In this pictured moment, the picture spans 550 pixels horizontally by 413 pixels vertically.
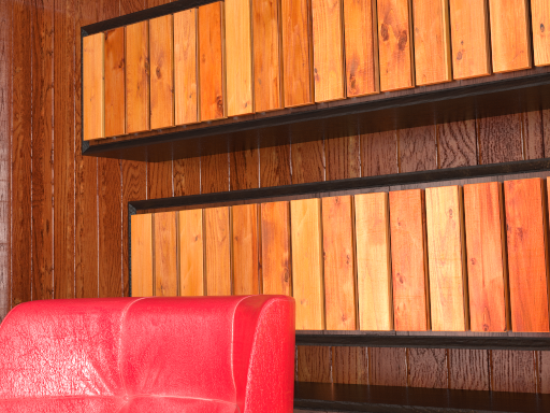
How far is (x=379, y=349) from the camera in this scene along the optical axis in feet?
8.25

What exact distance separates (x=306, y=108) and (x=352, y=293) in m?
0.47

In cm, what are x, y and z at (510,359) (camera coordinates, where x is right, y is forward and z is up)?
(57, 228, -37)

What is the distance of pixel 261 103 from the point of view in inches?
94.0

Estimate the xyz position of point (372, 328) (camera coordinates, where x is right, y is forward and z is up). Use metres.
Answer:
(0.22, 2.16, -0.27)

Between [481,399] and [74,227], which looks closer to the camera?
[481,399]

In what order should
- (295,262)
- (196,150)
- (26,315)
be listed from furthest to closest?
(196,150) → (295,262) → (26,315)

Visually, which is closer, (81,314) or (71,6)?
(81,314)

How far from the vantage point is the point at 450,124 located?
94.7 inches

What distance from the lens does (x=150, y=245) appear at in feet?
8.58

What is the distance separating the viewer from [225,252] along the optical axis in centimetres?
244

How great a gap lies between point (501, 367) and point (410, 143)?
2.00 feet

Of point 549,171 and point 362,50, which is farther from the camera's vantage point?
point 362,50

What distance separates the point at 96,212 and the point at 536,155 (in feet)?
5.20

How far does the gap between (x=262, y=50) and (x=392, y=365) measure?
0.88m

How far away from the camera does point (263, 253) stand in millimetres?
2364

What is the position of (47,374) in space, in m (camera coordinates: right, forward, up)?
(-0.36, 1.56, -0.27)

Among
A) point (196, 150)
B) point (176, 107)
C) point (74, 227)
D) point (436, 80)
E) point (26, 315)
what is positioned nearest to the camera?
point (26, 315)

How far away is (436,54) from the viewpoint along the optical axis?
2074 millimetres

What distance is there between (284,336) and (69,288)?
7.06ft

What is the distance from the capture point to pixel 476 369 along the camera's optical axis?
234 cm

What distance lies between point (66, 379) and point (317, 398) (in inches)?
34.3

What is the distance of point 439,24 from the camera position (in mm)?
2071
